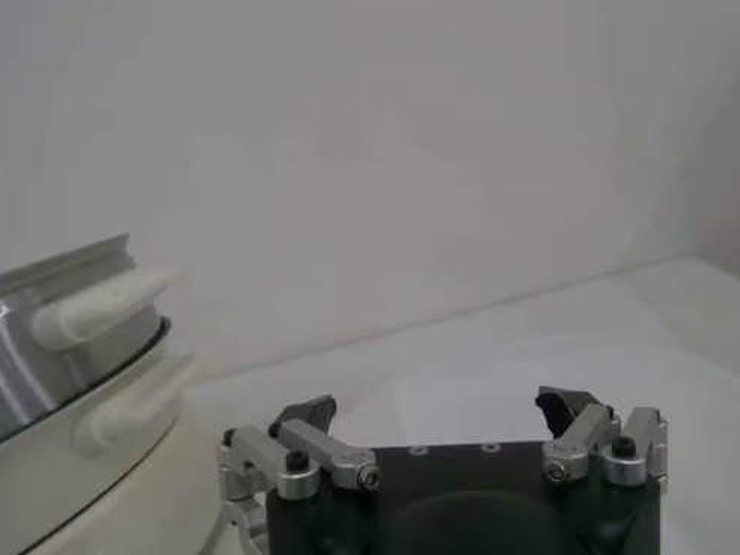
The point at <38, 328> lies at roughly 27.6 centimeters from the camera.
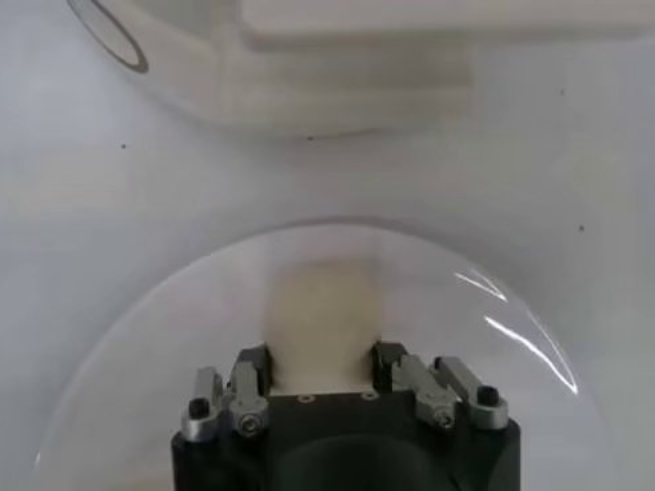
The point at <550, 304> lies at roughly 29.2 centimeters from the camera.
